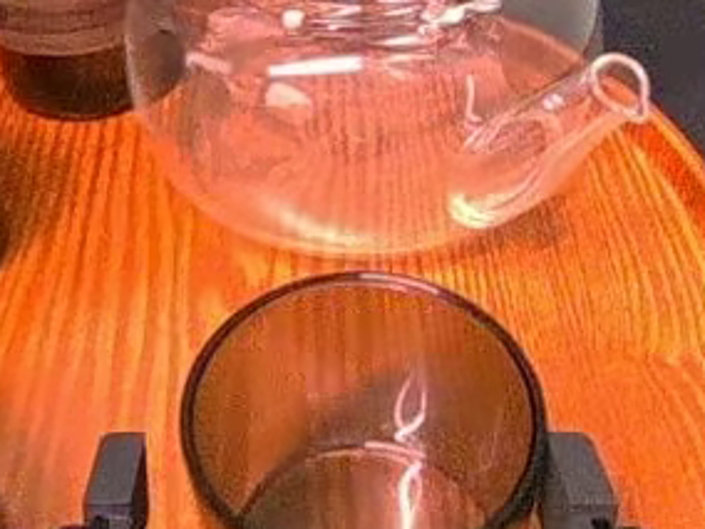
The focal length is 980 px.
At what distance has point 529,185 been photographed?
0.249 meters

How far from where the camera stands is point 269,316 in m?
0.187

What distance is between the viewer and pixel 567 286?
0.277 meters

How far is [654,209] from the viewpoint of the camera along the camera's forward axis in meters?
0.296

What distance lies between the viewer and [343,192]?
258 mm

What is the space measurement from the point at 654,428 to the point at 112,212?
0.556 feet

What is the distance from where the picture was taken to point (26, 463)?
241 millimetres

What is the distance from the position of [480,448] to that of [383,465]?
0.033 meters

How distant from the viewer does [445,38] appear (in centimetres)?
23.7

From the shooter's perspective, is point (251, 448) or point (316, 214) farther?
point (316, 214)

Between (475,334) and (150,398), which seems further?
(150,398)

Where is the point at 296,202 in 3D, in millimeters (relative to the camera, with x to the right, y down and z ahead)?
(-15, -17, 264)

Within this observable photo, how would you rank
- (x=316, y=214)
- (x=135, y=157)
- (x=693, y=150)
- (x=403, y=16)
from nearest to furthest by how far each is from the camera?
(x=403, y=16), (x=316, y=214), (x=693, y=150), (x=135, y=157)

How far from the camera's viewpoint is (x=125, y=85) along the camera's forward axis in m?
0.331

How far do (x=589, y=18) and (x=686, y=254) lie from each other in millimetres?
73

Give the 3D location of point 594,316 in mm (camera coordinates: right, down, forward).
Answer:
(65, 13, 268)

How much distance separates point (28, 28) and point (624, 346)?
0.675 feet
